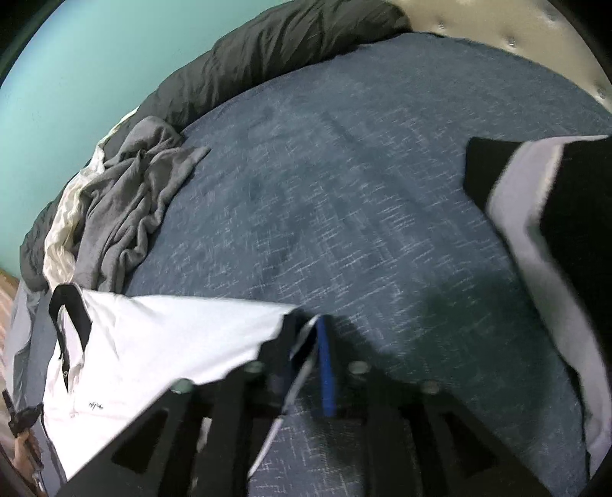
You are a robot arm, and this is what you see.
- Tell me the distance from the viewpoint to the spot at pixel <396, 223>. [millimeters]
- Its depth is about 137 mm.
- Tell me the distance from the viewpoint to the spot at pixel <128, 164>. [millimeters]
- Its depth is about 297 mm.
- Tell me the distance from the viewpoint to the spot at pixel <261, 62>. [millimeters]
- Its depth is about 374 mm.
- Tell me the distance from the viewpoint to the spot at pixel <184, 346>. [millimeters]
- Its depth is about 146 mm.
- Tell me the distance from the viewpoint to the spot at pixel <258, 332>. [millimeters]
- Its depth is about 132 mm.
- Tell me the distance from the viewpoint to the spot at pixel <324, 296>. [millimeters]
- Its depth is about 134 mm.
